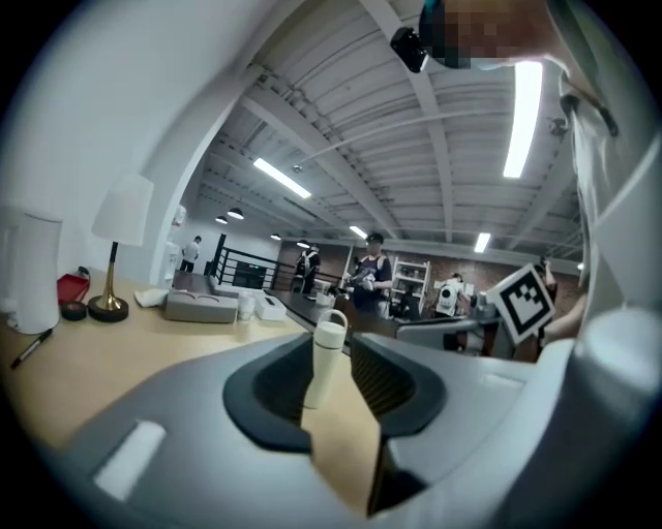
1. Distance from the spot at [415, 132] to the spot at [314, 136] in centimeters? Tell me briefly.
distance from the spot at [314, 136] to the spot at [415, 132] is roughly 131 cm
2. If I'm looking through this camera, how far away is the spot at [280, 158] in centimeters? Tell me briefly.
The distance from the camera to the spot at [280, 158] is 267 cm.
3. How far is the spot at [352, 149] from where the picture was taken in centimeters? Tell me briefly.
The range from the camera to the spot at [352, 149] is 210 cm.
